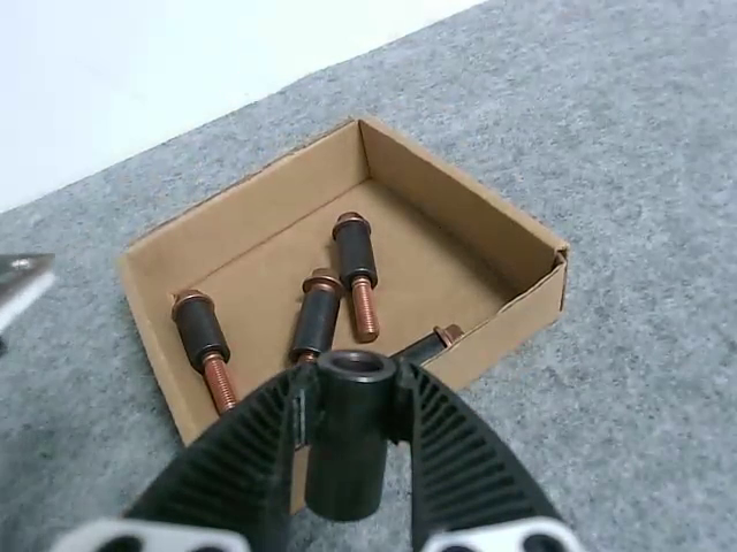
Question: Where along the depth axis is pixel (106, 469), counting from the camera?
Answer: Roughly 0.226 m.

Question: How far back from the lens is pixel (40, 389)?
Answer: Roughly 0.268 m.

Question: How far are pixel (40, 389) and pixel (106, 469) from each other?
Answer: I get 0.075 m.

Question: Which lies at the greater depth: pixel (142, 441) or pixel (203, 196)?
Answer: That's pixel (203, 196).

